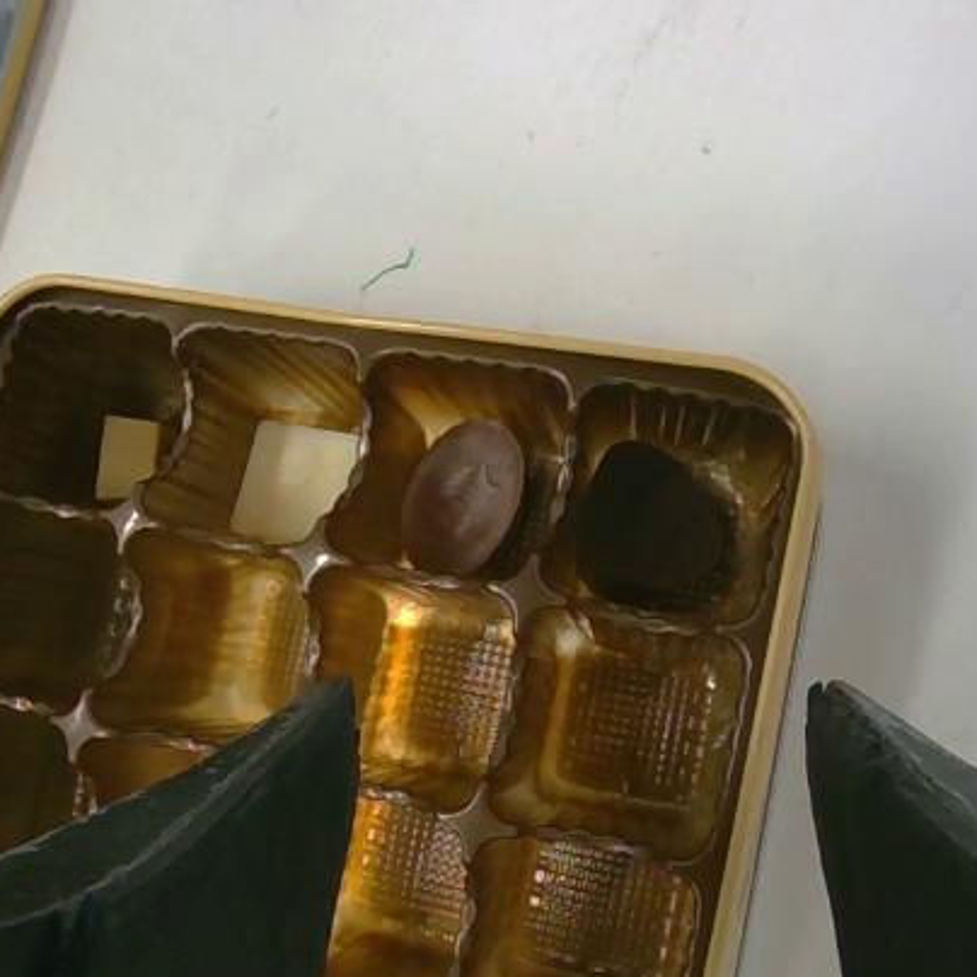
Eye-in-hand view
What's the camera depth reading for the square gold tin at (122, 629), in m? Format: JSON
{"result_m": 0.22}
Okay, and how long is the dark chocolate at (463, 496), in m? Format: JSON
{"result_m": 0.03}
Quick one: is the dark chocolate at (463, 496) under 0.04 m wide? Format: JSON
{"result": true}
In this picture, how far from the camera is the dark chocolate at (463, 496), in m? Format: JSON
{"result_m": 0.22}
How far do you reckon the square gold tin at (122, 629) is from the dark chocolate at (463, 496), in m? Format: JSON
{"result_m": 0.08}
